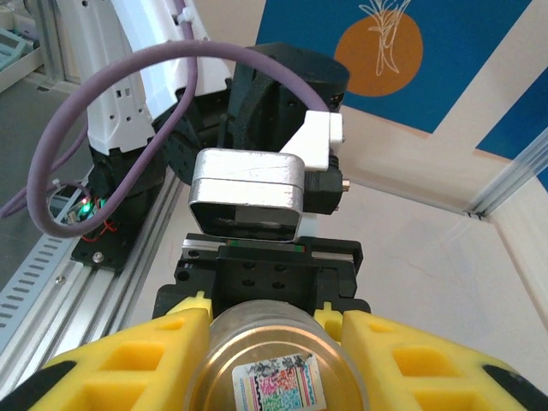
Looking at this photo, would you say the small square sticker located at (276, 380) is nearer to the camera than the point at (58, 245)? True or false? true
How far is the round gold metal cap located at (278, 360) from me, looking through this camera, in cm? 7.3 centimetres
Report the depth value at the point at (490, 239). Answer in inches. 29.5 inches
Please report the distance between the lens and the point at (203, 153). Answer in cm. 12.5 centimetres
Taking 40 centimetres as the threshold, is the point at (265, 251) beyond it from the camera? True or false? false
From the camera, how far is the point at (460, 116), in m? 0.692 metres
